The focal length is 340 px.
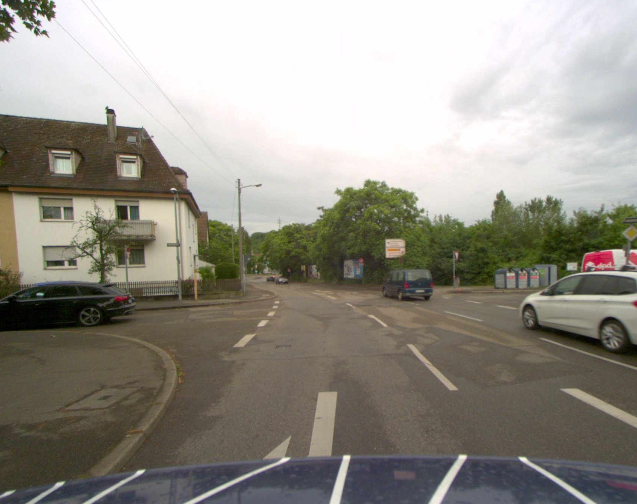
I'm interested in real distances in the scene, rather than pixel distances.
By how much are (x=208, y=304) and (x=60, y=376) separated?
42.6ft

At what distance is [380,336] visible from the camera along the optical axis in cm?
886

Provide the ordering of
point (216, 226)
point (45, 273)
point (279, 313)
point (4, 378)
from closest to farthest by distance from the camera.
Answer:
point (4, 378), point (279, 313), point (45, 273), point (216, 226)

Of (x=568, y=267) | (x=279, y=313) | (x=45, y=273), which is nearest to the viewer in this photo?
(x=279, y=313)

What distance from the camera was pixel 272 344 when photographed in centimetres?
850

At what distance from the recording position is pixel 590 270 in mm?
16981

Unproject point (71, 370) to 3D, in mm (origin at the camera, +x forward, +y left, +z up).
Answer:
(6207, 4237, -2081)

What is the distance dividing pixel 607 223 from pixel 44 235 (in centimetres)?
4293

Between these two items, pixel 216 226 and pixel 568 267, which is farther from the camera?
pixel 216 226

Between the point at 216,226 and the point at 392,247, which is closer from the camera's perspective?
the point at 392,247

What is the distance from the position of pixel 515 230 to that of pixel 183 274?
32.5 meters

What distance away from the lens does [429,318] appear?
40.5 feet

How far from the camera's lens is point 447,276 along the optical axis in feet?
123

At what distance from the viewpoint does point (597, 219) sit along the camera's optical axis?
2955 cm

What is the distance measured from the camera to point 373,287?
35.5m

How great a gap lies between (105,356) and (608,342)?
10048mm

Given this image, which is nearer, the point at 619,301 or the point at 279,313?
the point at 619,301

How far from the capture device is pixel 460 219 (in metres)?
44.0

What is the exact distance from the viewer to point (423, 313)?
45.2 ft

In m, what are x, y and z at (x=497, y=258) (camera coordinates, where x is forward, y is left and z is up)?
(33.83, -18.64, -0.63)

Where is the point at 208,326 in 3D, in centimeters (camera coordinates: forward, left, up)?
(1187, 365, -256)

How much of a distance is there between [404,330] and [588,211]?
101 feet

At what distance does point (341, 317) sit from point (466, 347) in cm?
661
